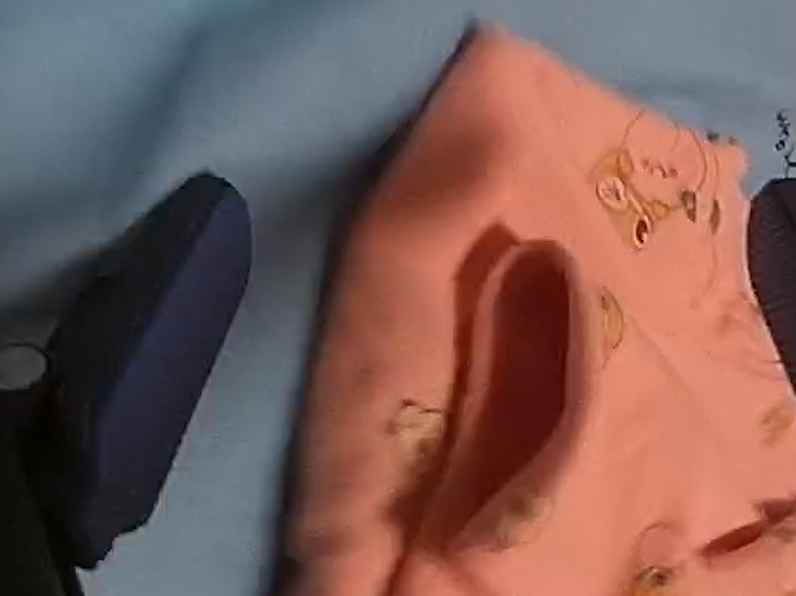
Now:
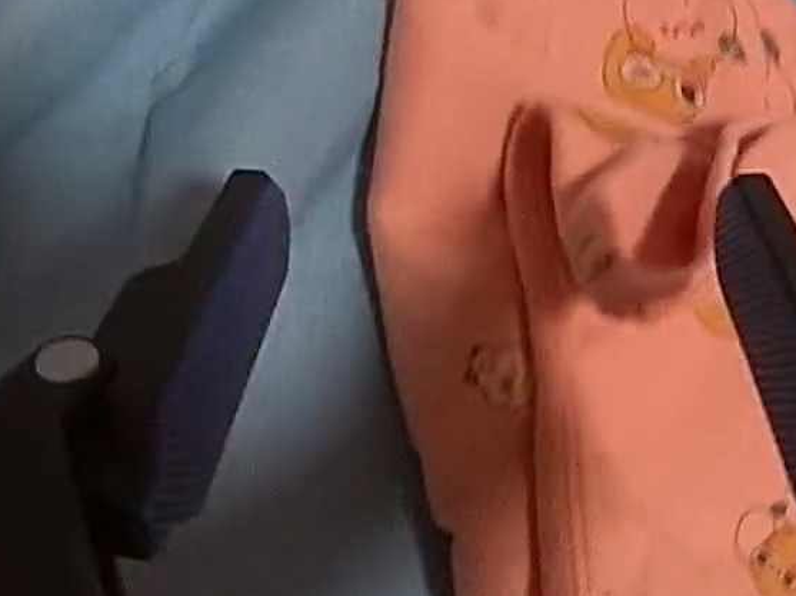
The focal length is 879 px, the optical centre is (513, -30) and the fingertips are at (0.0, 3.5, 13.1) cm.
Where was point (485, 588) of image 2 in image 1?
out of view
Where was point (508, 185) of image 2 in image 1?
[490, 244]
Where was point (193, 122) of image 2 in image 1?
[249, 64]
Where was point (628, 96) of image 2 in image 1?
[602, 209]
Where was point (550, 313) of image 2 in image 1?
[476, 386]
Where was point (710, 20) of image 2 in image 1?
[683, 171]
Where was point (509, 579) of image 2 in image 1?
out of view
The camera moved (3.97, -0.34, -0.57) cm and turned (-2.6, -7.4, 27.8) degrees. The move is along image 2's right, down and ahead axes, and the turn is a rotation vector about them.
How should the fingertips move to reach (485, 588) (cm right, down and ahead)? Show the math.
Match in image 1: out of view, so can't triangulate
Estimated depth ≈ 12.0 cm
Right of the camera ≈ -0.5 cm
Down from the camera ≈ 10.3 cm
From the fingertips = (right, down, depth) − fingertips = (-0.5, 10.3, 12.0) − (0.0, 3.5, 13.1) = (-0.5, 6.8, -1.1) cm
If I closed now, would that point be between the fingertips? no
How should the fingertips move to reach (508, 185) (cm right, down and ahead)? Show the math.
Match in image 1: (490, 244)
Lens distortion: small
Corrected for the turn = (490, 244) rotated by (2.6, 7.4, -27.8) degrees = (721, 158)
Parallax in x = 721 − 508 = 213 px
Pixels from centre = 721 − 513 = 208 px
Depth = (focal length × move right − pixels from centre × move ahead) / parallax = (879 × 3.97 − 208 × (-0.57)) / 213 = (3489.63 − (-118.56)) / 213 = 3608.19 / 213 = 16.9 cm
Right of the camera = (x − centre x) × depth / focal length = (508 − 513) × 16.9 / 879 = -0.1 cm
Down from the camera = (y − centre y) × depth / focal length = (185 − (-30)) × 16.9 / 879 = 4.1 cm
From the fingertips = (right, down, depth) − fingertips = (-0.1, 4.1, 16.9) − (0.0, 3.5, 13.1) = (-0.1, 0.6, 3.8) cm
If I closed now, would that point be between the fingertips? no
